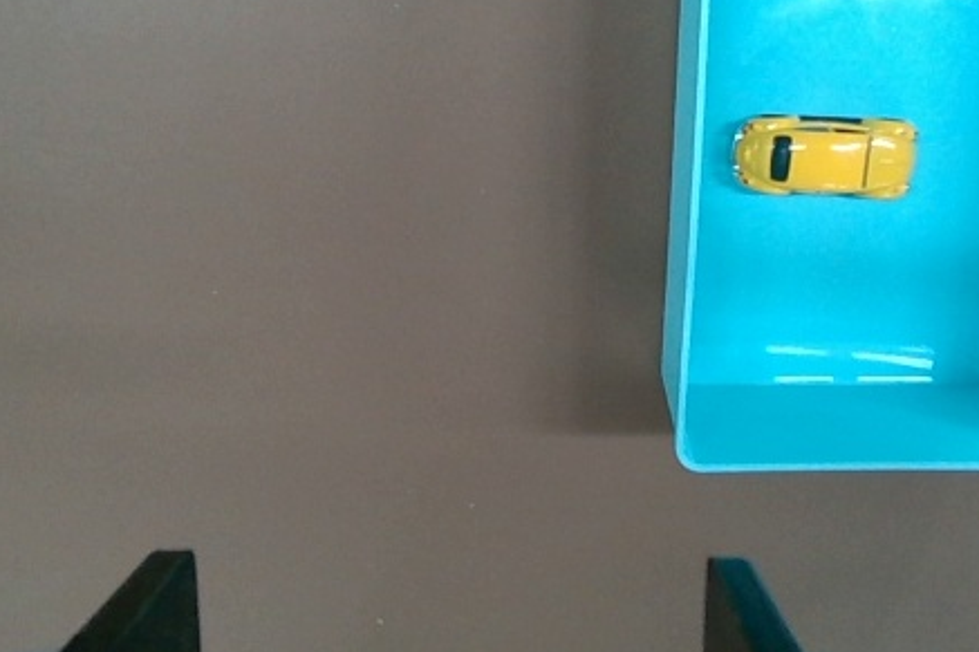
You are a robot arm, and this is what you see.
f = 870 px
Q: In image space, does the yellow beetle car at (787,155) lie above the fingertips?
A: yes
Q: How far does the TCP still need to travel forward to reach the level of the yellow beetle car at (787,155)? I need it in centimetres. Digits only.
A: 34
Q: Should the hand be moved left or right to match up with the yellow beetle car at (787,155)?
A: right
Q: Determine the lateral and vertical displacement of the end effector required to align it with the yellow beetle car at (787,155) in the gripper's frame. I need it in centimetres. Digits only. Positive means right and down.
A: 17, -8
